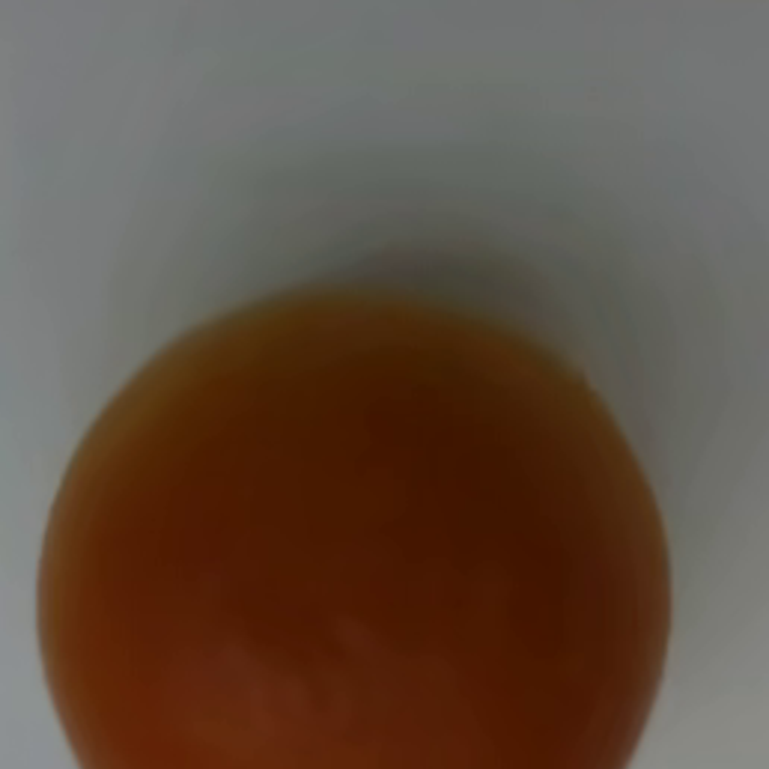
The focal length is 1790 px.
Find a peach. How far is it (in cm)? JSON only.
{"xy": [350, 594], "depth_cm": 17.8}
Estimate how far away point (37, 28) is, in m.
0.220
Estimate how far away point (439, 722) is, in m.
0.177
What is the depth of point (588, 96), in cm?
21.5
